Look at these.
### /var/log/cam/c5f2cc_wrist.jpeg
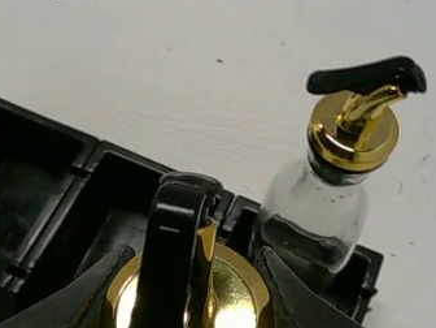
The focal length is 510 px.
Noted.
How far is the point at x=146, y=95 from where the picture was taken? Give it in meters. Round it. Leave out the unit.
0.54
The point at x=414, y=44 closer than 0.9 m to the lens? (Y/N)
Y
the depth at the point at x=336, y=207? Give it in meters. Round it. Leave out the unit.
0.23
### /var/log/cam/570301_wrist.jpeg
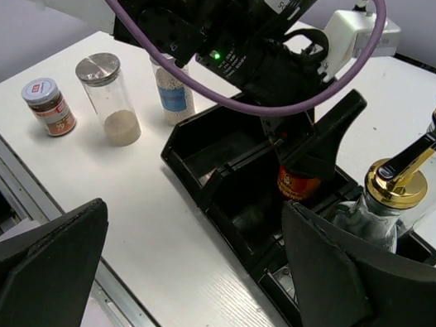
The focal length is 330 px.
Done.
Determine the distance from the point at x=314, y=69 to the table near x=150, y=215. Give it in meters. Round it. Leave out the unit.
0.32
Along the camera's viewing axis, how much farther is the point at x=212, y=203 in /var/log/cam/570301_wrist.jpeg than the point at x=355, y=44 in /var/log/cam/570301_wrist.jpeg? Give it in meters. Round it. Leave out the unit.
0.17
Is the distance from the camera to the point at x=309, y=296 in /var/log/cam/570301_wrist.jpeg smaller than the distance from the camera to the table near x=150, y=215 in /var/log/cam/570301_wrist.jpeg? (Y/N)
Y
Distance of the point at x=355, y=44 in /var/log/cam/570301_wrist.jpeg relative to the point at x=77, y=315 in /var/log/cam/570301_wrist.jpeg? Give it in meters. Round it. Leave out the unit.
0.29
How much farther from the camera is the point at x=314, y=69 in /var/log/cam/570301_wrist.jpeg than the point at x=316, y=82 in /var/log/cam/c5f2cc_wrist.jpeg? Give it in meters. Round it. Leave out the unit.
0.13
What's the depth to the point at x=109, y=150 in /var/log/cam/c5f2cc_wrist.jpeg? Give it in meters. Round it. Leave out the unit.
0.41
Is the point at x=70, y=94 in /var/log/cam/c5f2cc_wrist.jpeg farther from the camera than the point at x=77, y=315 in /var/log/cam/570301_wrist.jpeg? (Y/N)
Y
